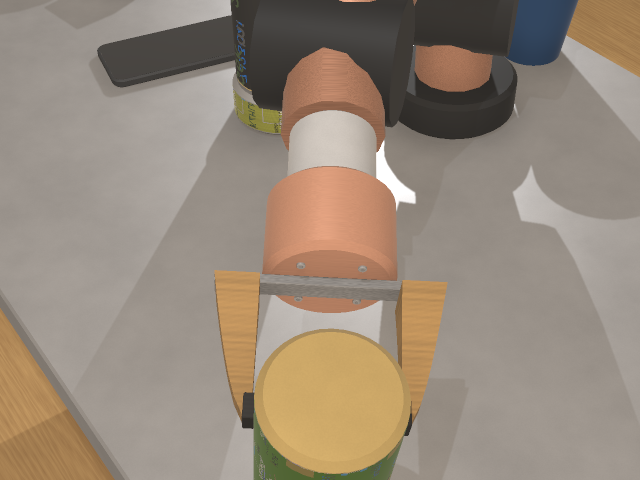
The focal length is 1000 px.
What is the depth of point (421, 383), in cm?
52.7
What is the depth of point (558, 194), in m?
0.790
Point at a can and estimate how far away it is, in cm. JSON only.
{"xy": [329, 409], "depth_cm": 46.3}
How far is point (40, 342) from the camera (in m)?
0.680
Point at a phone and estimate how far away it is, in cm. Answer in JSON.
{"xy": [168, 52], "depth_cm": 93.7}
